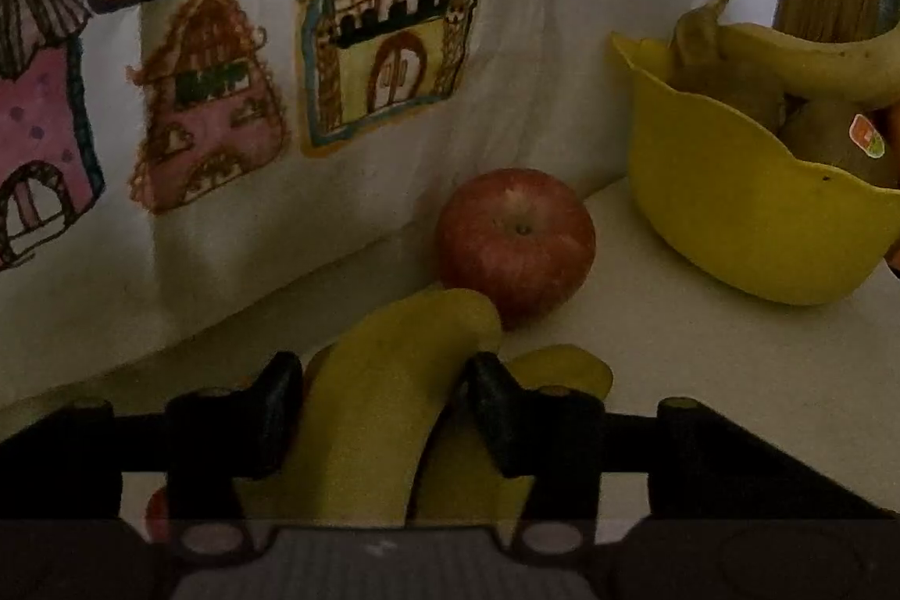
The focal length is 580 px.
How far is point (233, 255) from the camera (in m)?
0.181
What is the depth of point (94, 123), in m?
0.131
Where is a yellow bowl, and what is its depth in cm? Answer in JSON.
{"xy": [787, 229], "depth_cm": 22.2}
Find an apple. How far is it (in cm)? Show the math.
Pixel: (514, 236)
Opposite edges: (451, 196), (578, 287)
Size in pixels = √((578 - 451)² + (287 - 196)²) = 156 px
Physical size ≈ 6.7 cm
Distance = focal length · physical size / size in pixels = 580 · 6.7 / 156 = 24.9 cm
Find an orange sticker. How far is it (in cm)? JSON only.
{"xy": [866, 134], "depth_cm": 19.2}
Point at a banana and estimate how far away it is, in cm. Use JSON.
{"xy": [817, 70], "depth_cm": 22.7}
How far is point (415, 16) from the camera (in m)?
0.194
